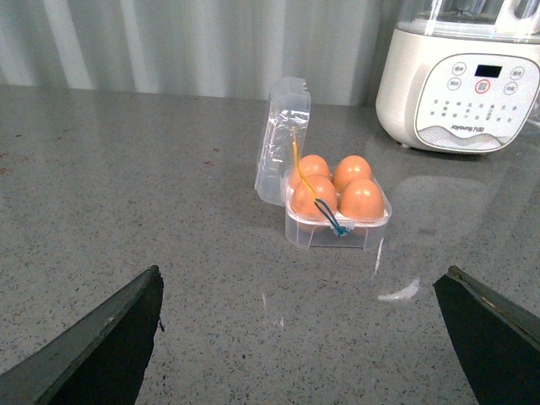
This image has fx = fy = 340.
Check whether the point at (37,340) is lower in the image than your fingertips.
Yes.
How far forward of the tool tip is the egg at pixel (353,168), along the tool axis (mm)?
It's 240 mm.
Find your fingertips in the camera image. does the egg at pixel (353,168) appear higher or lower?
The egg at pixel (353,168) is higher in the camera image.
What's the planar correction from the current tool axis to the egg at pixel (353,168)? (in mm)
Move 77 mm to the right and 68 mm down.
